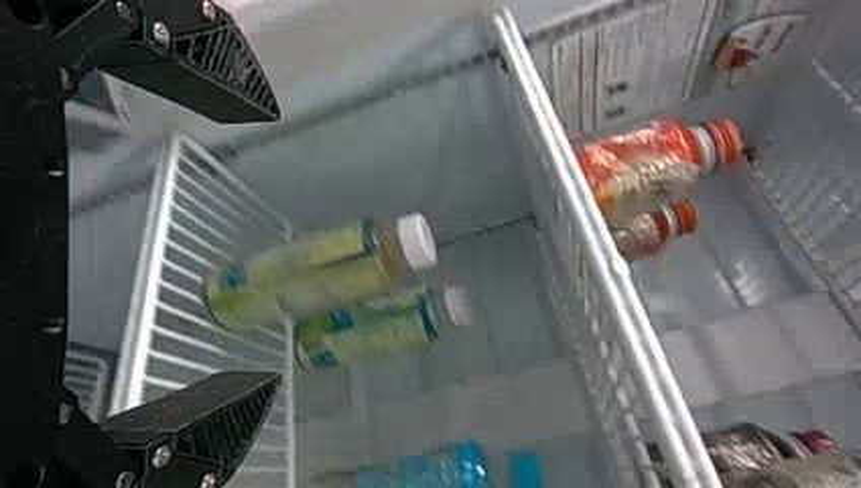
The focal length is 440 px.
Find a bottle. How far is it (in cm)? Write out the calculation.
Position in the image: (356, 261)
Opposite edges: (309, 236), (330, 306)
Apparent span = sqrt((330 - 309)**2 + (306 - 236)**2) = 73 px
True span ~ 5.5 cm
Distance = focal length * true span / apparent span = 440 * 5.5 / 73 = 33.2 cm
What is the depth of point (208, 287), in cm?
33.9
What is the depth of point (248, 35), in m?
0.318
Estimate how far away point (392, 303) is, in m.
0.432
